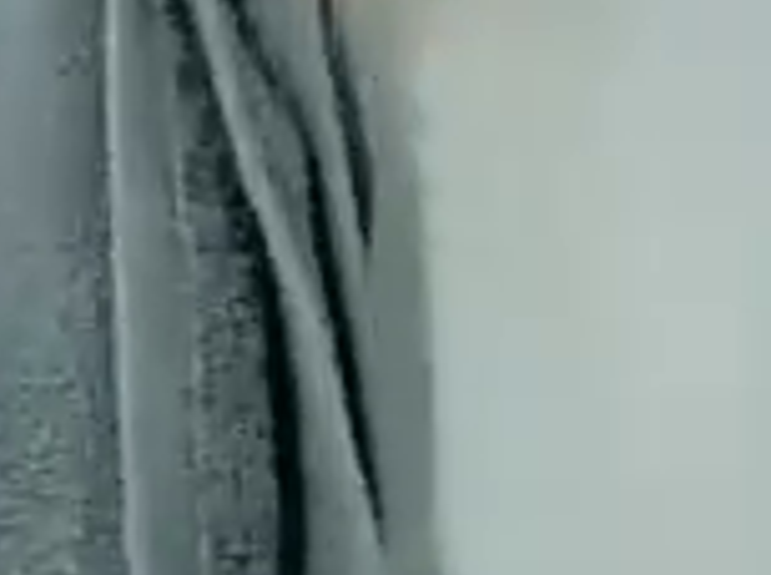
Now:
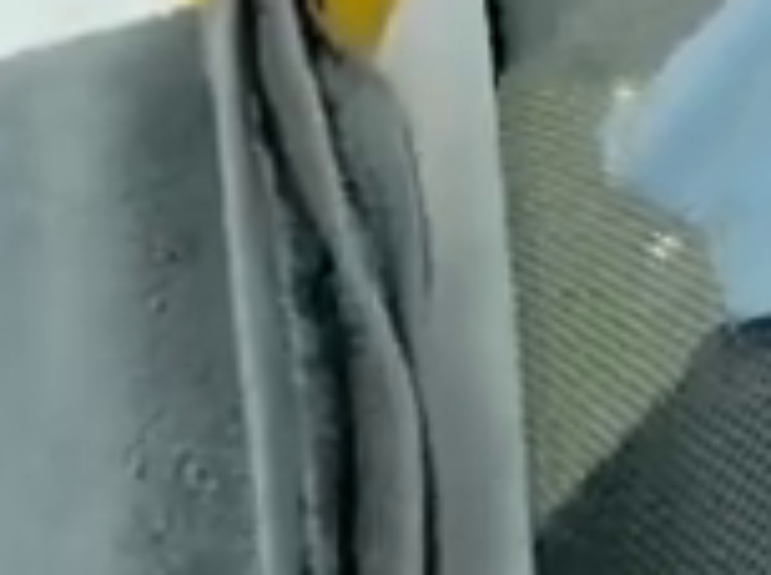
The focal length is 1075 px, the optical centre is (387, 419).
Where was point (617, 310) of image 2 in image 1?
out of view
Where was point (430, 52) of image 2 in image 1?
out of view
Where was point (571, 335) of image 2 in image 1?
out of view
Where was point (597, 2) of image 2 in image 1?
out of view
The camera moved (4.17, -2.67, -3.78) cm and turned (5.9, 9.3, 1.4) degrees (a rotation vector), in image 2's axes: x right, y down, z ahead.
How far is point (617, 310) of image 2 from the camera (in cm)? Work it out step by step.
Same point in image 1: out of view, so can't triangulate
Depth by eye ≈ 29.0 cm
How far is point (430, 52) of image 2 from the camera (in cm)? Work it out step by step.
Same point in image 1: out of view, so can't triangulate
Depth by eye ≈ 32.7 cm
